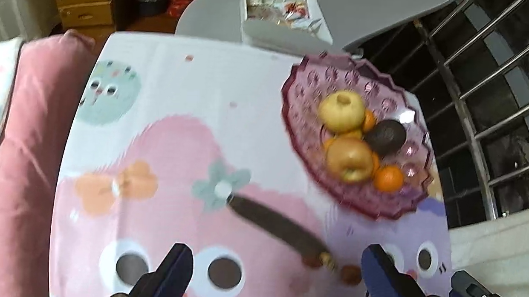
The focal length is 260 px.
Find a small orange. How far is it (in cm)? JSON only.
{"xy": [387, 180], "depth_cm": 35.0}
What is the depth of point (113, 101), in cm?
31.6
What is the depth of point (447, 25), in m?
0.537
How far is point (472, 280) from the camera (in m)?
0.171
